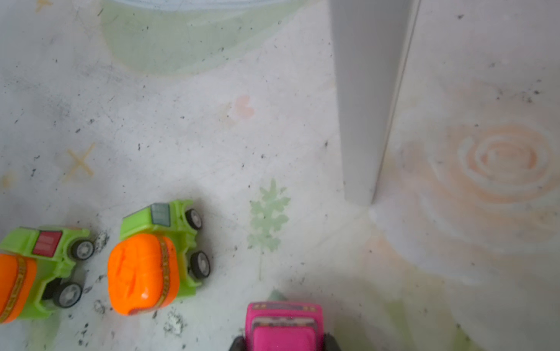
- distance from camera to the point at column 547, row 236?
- About 10.0 cm
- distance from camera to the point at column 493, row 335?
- About 9.2 cm
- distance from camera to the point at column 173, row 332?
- About 12.2 cm
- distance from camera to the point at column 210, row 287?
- About 12.6 cm
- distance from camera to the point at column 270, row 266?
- About 12.2 cm
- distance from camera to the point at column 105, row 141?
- About 17.9 cm
